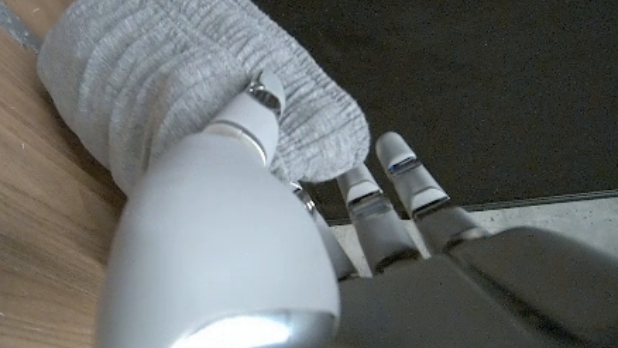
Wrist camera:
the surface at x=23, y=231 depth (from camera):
8.2 inches.
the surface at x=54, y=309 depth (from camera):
8.7 inches.
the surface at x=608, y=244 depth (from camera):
33.0 inches.
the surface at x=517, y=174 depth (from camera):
28.9 inches.
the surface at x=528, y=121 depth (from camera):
24.8 inches.
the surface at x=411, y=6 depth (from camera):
18.9 inches.
